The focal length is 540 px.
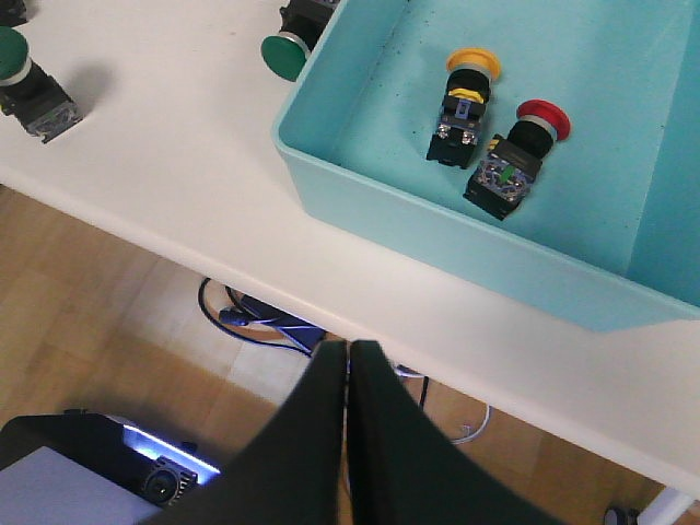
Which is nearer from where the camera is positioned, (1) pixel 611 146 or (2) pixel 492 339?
(2) pixel 492 339

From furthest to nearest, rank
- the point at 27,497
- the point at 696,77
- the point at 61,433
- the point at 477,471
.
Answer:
the point at 61,433 → the point at 27,497 → the point at 696,77 → the point at 477,471

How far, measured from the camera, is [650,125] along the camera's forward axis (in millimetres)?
401

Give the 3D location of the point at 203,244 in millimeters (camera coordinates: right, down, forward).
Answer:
(-96, -4, 365)

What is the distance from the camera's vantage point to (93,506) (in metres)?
0.732

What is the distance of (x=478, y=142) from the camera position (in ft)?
1.300

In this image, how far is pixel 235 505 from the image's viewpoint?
0.058 m

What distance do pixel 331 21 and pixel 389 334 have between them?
193mm

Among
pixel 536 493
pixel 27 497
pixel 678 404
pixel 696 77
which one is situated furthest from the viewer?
pixel 536 493

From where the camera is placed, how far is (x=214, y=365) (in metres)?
1.086

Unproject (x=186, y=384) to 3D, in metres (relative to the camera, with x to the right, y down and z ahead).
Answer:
(-0.316, 0.266, 1.070)

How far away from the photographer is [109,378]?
1.068 m

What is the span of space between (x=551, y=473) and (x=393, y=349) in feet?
2.942

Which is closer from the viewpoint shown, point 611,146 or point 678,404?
point 678,404

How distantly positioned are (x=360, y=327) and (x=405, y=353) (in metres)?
0.034

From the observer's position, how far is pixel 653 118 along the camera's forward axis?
0.404 metres

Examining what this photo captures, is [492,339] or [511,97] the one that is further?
[511,97]

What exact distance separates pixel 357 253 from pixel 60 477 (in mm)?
642

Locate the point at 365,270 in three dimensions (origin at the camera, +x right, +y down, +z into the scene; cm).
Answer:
(1.3, 1.4, 36.4)

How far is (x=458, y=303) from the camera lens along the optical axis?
36.0 cm

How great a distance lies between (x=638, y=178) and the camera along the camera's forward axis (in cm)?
38.6

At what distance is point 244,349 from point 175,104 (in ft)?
2.526

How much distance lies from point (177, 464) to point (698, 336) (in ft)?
2.606
